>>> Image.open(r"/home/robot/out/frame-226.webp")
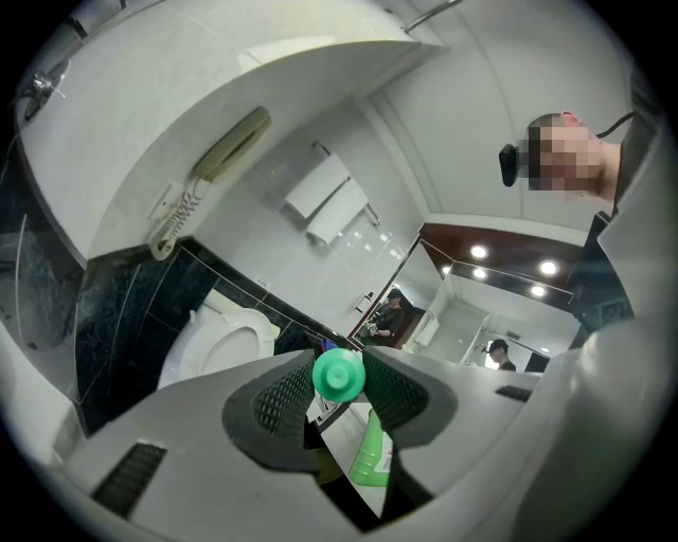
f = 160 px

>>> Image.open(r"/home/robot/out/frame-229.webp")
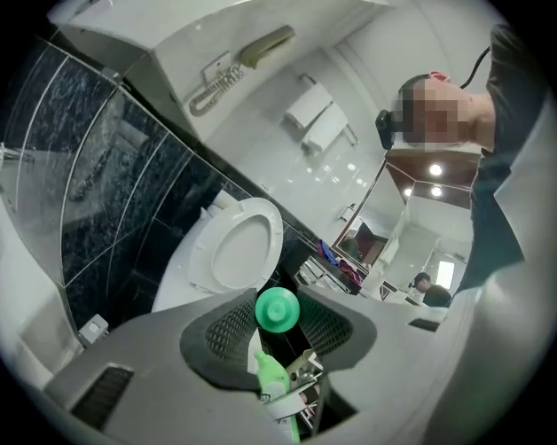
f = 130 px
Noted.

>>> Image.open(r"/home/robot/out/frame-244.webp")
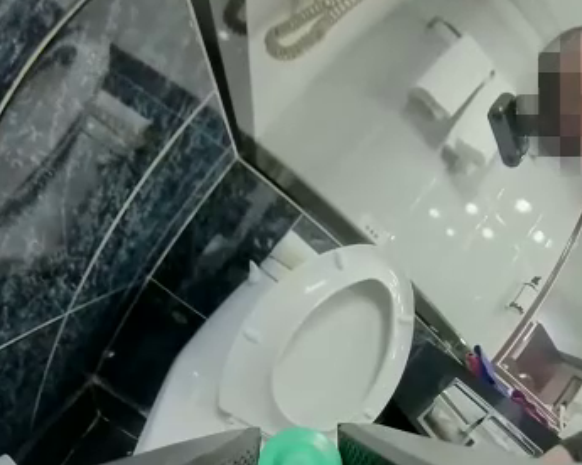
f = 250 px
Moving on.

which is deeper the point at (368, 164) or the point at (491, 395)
point at (368, 164)
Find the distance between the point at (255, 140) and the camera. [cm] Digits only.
69.3
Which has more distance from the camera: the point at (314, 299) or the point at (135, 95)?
point at (314, 299)
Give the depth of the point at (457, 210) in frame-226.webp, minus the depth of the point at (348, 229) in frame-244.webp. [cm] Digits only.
31.0
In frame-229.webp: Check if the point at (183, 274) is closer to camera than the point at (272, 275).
yep
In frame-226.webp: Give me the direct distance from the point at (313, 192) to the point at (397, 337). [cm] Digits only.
150.0
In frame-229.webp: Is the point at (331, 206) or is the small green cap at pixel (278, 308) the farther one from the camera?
point at (331, 206)
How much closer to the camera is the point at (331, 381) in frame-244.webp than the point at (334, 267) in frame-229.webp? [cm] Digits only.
17.5
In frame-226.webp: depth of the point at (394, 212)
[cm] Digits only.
112.8
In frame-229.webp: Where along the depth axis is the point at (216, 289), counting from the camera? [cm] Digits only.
46.8
